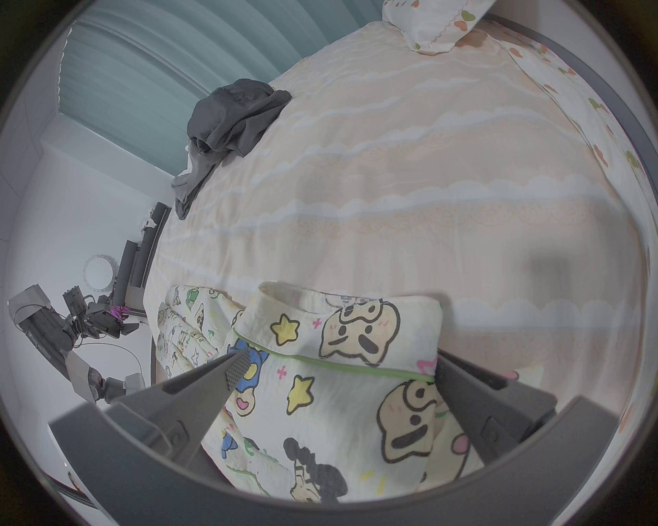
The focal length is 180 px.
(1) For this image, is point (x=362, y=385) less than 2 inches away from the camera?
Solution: no
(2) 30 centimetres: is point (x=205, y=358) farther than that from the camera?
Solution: no
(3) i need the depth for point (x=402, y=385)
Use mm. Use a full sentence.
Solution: The z-distance from the camera to point (x=402, y=385) is 65 millimetres.
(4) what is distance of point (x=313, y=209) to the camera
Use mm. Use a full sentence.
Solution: Looking through the camera, point (x=313, y=209) is about 155 millimetres away.
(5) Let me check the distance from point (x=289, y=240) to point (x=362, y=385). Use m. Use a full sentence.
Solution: Taking depth into account, point (x=289, y=240) and point (x=362, y=385) are 0.124 metres apart.
